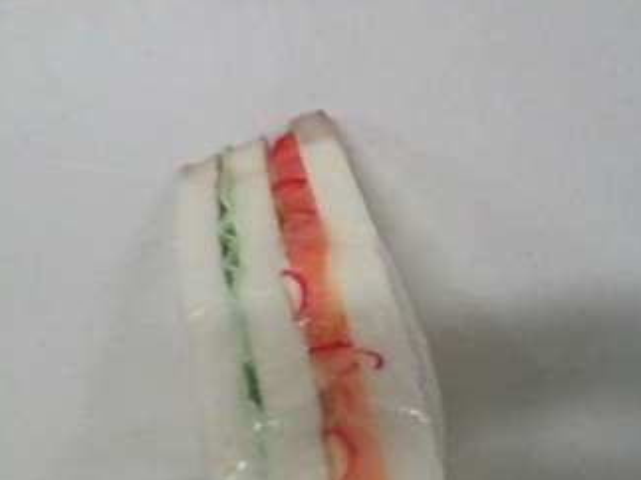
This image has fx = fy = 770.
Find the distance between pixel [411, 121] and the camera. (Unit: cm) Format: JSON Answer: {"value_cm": 22.9}
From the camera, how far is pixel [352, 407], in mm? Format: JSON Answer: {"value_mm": 154}
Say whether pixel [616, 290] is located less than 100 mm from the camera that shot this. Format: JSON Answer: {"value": false}
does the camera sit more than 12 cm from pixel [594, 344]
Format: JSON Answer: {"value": true}
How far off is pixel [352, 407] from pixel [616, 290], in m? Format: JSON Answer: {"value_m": 0.112}
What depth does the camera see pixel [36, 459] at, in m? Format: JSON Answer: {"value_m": 0.239}
